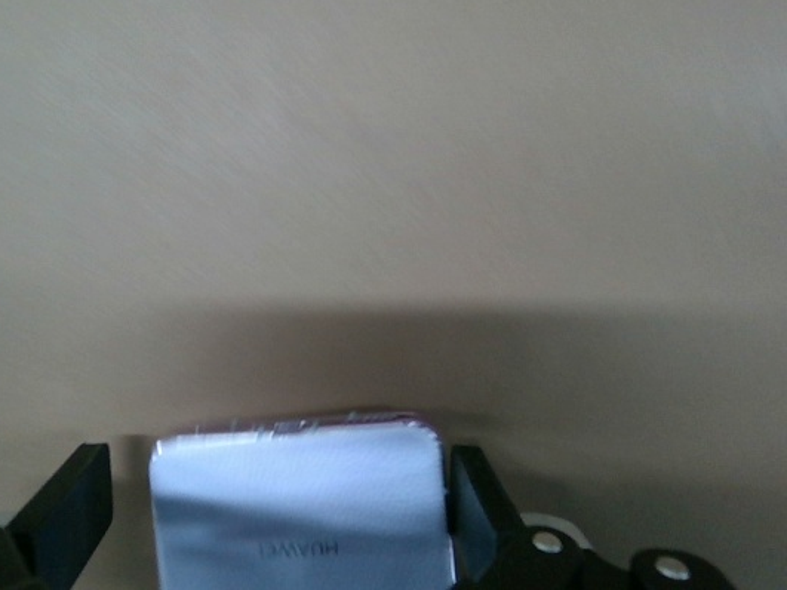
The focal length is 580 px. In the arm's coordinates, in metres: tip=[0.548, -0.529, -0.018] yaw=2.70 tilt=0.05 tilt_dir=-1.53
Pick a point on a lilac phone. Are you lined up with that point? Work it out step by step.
Lilac phone: pixel (298, 509)
Where the gripper would land: (281, 457)
Offset right in the picture ≈ 0.007 m
Offset up in the picture ≈ -0.002 m
Picture right, in the arm's axes = (cos(yaw), sin(yaw)) = (cos(2.70), sin(2.70)) = (-0.904, 0.427)
Picture up, in the arm's axes = (-sin(yaw), cos(yaw)) = (-0.427, -0.904)
Move = offset right * picture right + offset up * picture up = 0.007 * (-0.904, 0.427) + (-0.002) * (-0.427, -0.904) = (-0.005, 0.005) m
Target = tip + move = (0.548, -0.529) + (-0.005, 0.005) = (0.543, -0.524) m
Length of the move = sqrt((-0.005)^2 + 0.005^2) = 0.007 m
Lined up (within 0.02 m)? 0.007 < 0.02, so yes
